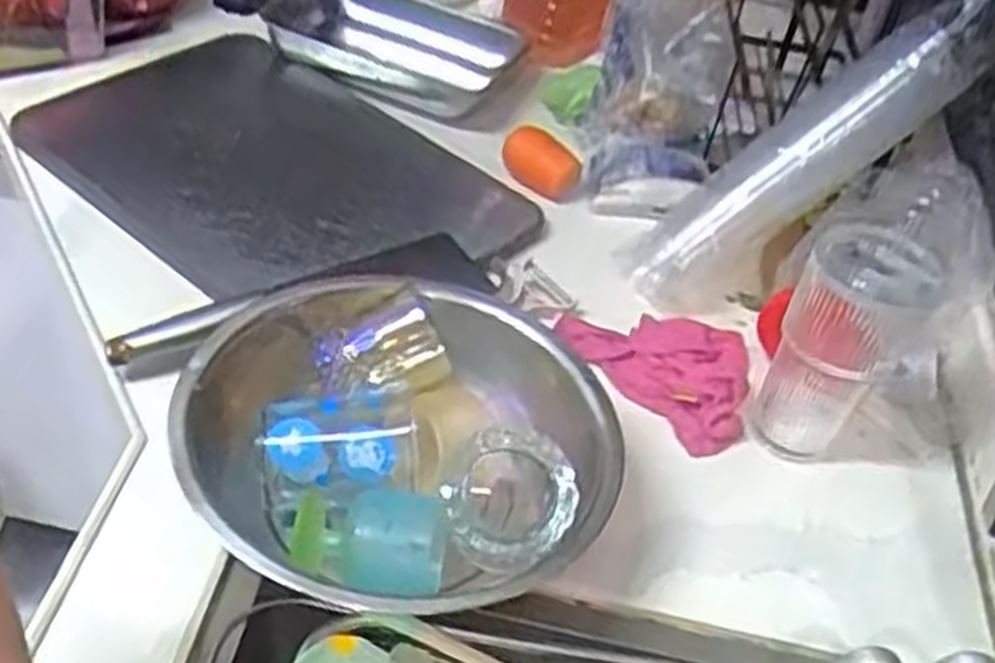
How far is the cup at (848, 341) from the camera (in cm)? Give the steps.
Opposite edges: (890, 229), (791, 459)
True size ≈ 18.3 cm
Apparent size = √((890 − 791)² + (459 − 229)²) = 250 px
Focal length ≈ 1030 px
Depth = focal length × true size ÷ apparent size = 1030 × 18.3 ÷ 250 = 75.4 cm
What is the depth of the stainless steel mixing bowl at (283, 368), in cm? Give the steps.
Opposite edges: (166, 438), (624, 438)
True size ≈ 30.6 cm
Apparent size = 624 − 166 = 458 px
Depth = focal length × true size ÷ apparent size = 1030 × 30.6 ÷ 458 = 68.8 cm
